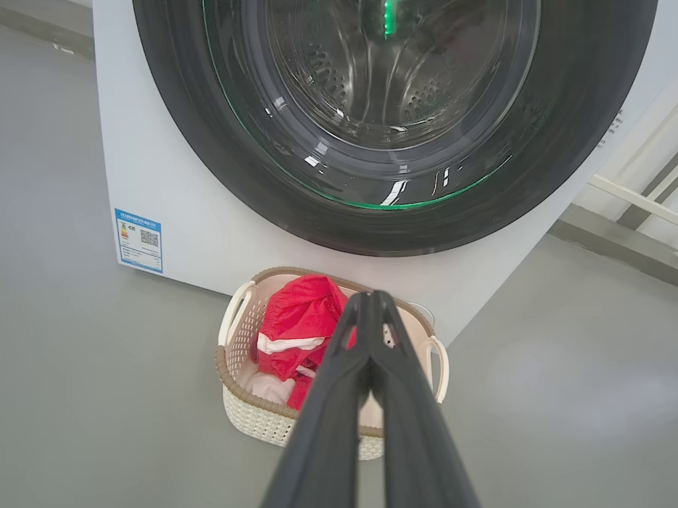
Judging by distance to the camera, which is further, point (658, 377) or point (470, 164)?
point (658, 377)

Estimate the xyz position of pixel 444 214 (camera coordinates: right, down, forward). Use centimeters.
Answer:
(13.0, -4.9, 42.7)

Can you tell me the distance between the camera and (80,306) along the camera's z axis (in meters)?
0.579

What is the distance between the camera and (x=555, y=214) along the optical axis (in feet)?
1.459

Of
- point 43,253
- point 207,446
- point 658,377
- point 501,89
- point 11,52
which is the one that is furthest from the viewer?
point 11,52

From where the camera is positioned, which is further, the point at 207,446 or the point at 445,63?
the point at 207,446

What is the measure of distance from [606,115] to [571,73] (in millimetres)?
62

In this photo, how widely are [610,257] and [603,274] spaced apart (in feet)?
0.610

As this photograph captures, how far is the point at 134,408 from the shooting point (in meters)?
0.494

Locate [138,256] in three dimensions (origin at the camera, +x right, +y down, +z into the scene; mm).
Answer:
(-328, 5, 608)

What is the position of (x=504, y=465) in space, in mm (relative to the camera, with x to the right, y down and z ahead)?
(269, 347, 561)

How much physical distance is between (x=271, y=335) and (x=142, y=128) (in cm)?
30.5

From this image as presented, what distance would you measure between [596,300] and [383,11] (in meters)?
1.072

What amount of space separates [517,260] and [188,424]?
513 mm

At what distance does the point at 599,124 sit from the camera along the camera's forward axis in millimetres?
335

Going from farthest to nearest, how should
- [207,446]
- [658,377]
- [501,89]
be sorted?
[658,377] > [207,446] > [501,89]

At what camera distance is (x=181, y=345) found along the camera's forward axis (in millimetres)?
576

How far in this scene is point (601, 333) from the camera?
903mm

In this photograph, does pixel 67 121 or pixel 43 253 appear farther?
pixel 67 121

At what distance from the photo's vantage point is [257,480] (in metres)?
0.465

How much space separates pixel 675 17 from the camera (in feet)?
0.960

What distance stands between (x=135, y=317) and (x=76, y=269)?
14.5 cm

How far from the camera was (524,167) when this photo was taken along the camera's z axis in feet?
1.226
